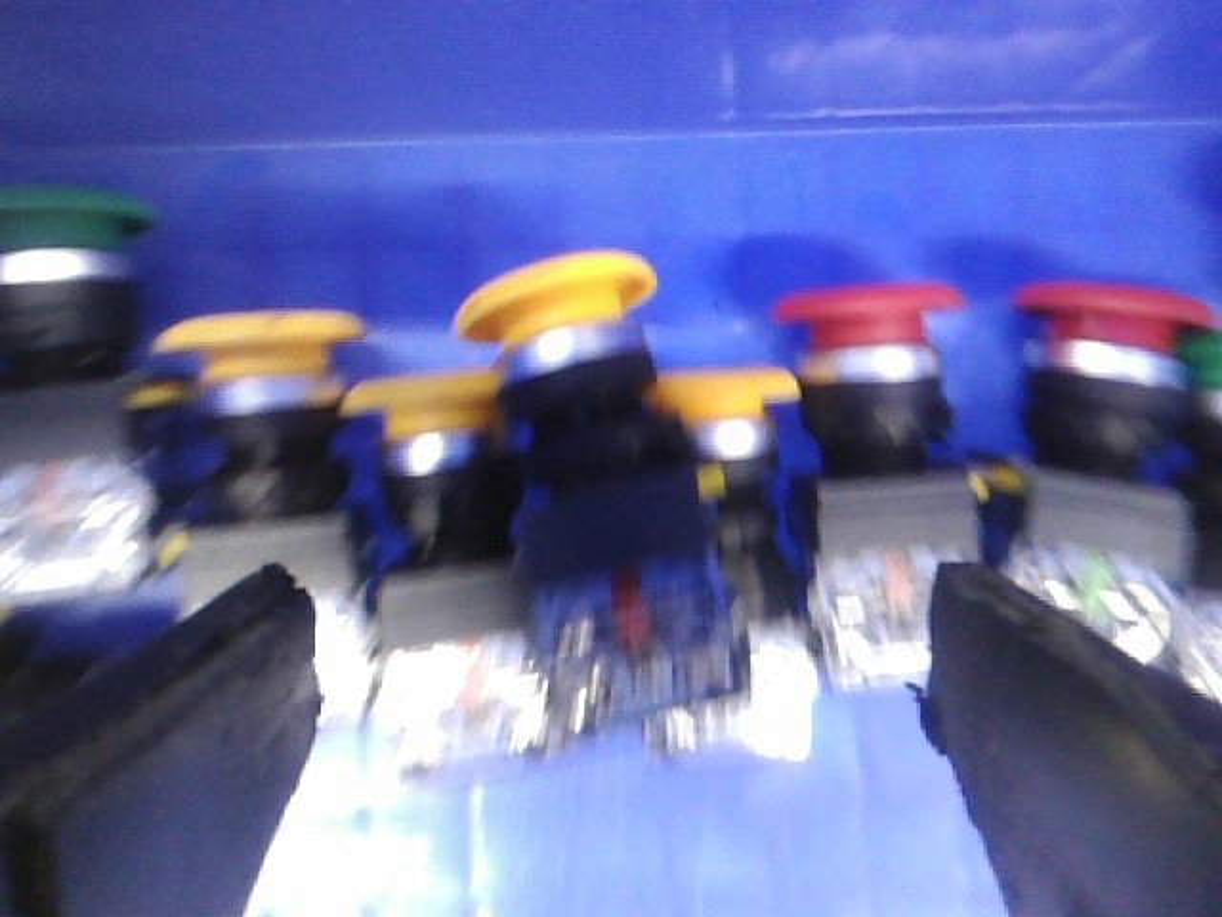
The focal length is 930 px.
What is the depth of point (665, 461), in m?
0.16
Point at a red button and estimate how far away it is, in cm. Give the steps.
Position in the image: (867, 314)
Edges: (868, 285), (872, 344)
Apparent span = sqrt((872 - 868)**2 + (344 - 285)**2) = 59 px
Real span ~ 1.2 cm
Distance = focal length * real span / apparent span = 930 * 1.2 / 59 = 18.9 cm
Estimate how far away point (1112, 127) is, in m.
0.22
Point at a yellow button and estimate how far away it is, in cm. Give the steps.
Position in the image: (583, 287)
Edges: (455, 321), (651, 271)
Apparent span = sqrt((651 - 455)**2 + (321 - 271)**2) = 202 px
Real span ~ 3.7 cm
Distance = focal length * real span / apparent span = 930 * 3.7 / 202 = 17.0 cm
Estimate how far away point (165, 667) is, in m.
0.08
